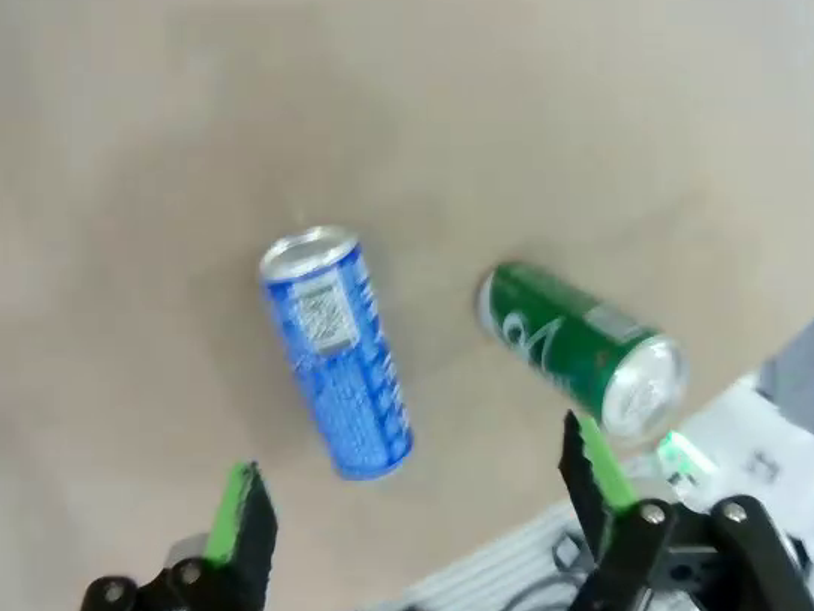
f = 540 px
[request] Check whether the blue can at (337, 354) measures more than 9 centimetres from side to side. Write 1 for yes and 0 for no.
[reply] 0
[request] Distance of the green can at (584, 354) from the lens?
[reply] Roughly 24.0 centimetres from the viewpoint.
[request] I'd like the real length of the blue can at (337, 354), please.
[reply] I'd say 14.3 centimetres.
